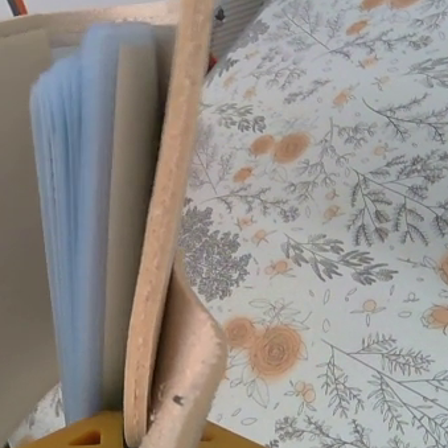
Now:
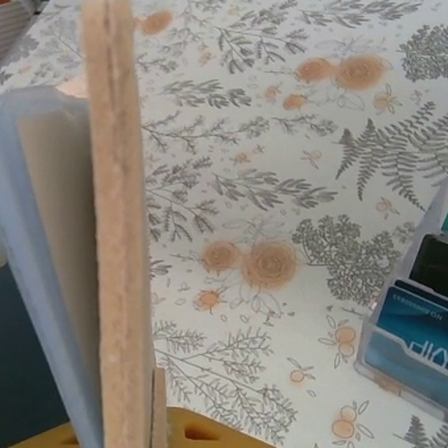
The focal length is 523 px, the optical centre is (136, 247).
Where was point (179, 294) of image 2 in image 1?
[404, 305]
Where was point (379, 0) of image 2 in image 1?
out of view
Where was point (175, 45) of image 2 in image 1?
[430, 17]
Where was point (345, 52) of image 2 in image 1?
out of view
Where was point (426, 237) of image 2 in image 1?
out of view
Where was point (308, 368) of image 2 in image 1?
out of view
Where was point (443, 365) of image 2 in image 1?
out of view
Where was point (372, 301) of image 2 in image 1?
out of view
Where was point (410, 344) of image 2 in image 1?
out of view
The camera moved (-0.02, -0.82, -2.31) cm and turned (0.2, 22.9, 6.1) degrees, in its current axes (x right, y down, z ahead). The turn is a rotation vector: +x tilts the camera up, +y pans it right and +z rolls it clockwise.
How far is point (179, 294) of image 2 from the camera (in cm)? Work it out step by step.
Match in image 1: (404, 305)
Lens distortion: small
Without the rotation = (404, 305) rotated by (-0.2, -22.9, -6.1) degrees = (179, 285)
Shift in y = 285 - 294 = -9 px, too small to triangulate
Depth ≈ 42.2 cm
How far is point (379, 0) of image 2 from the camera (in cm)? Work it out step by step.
Match in image 1: out of view, so can't triangulate
Depth ≈ 47.9 cm
